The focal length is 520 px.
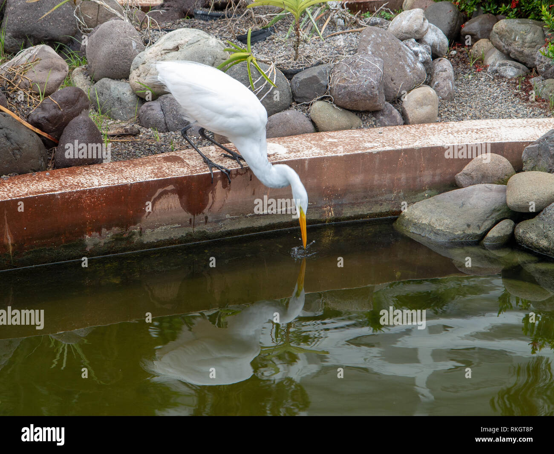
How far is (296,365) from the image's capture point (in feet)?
9.82

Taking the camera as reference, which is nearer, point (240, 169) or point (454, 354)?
point (454, 354)

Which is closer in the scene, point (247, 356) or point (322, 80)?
point (247, 356)

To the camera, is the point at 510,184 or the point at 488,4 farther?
the point at 488,4

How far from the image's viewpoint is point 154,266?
400cm

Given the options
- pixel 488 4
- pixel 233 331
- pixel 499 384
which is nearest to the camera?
pixel 499 384

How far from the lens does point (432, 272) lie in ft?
13.2

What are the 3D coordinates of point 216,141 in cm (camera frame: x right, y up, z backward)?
(-60, 84, -512)

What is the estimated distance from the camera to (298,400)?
2734mm

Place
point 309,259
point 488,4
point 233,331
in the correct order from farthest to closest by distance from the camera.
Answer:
point 488,4, point 309,259, point 233,331

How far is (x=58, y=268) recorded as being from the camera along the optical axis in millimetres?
3863

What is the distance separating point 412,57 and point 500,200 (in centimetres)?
219

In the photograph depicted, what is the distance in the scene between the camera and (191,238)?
4.27m

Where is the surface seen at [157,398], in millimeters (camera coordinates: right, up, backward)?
(-619, -891, -2709)

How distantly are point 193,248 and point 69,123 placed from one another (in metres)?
1.45

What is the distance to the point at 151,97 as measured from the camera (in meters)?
5.29

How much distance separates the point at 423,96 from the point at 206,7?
11.5 feet

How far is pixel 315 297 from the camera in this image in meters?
3.75

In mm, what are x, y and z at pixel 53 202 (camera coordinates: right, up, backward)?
(-1579, 170, -3684)

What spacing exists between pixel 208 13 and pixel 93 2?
147cm

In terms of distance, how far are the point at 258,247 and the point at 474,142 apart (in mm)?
2142

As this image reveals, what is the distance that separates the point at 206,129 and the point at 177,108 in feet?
3.92

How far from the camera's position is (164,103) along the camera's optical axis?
5.11 metres
